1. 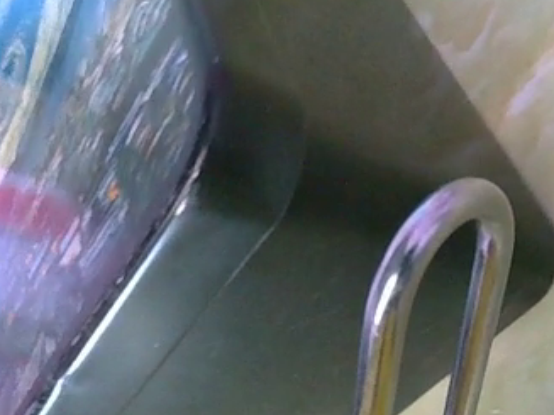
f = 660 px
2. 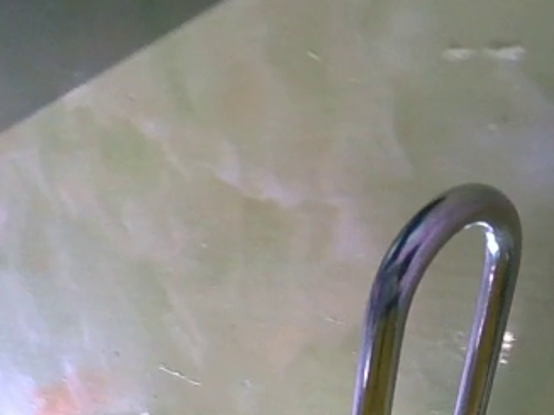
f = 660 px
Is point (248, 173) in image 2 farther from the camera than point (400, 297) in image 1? yes
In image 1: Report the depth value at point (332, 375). 132 mm
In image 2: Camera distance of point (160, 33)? 130 mm
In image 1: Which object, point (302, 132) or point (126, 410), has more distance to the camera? point (126, 410)
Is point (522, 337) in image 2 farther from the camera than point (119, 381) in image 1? no
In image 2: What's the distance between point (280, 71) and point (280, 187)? 20 mm
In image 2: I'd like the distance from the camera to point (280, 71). 109 mm
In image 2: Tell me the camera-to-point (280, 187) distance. 117 mm
